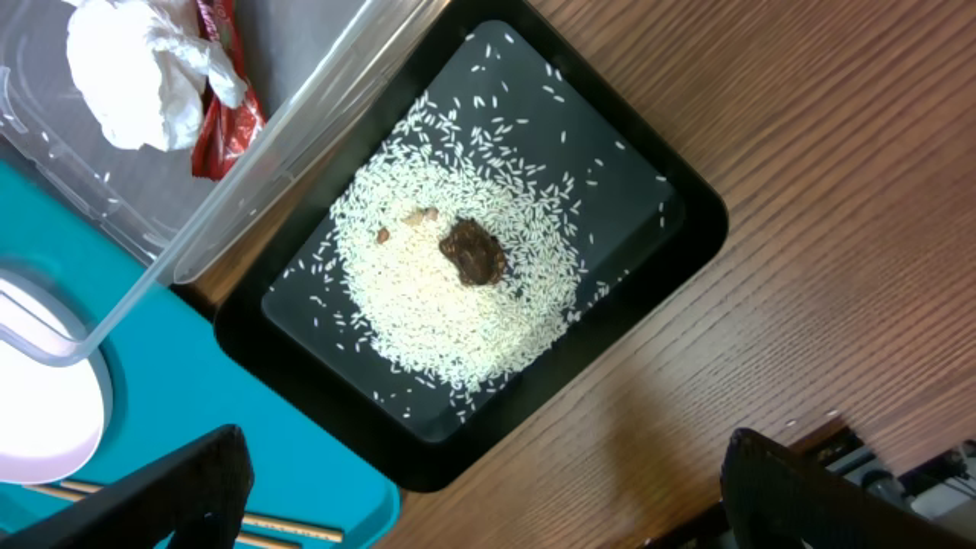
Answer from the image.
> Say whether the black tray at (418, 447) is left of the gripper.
yes
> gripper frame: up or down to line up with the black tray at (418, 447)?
down
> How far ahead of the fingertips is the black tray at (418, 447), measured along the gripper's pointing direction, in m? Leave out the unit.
0.207
